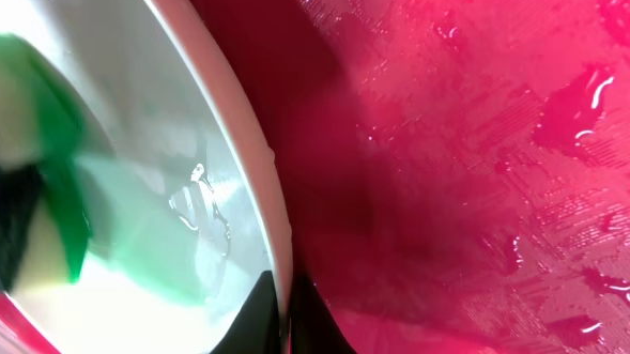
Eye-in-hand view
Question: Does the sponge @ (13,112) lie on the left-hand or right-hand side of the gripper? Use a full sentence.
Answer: The sponge @ (13,112) is positioned to the gripper's left.

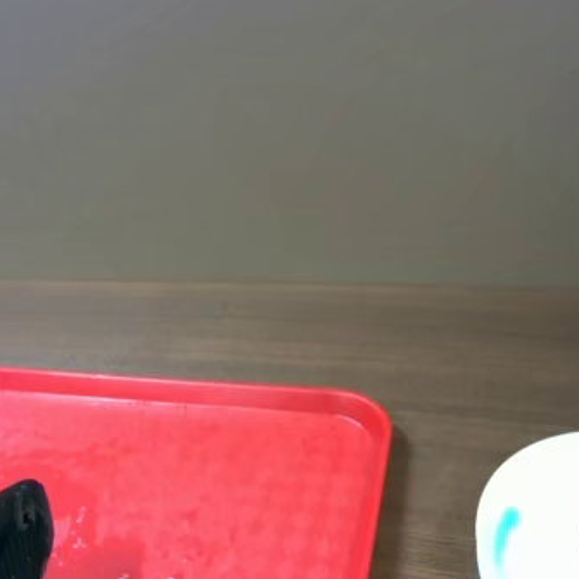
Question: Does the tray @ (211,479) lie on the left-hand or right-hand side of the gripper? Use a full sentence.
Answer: The tray @ (211,479) is positioned to the gripper's left.

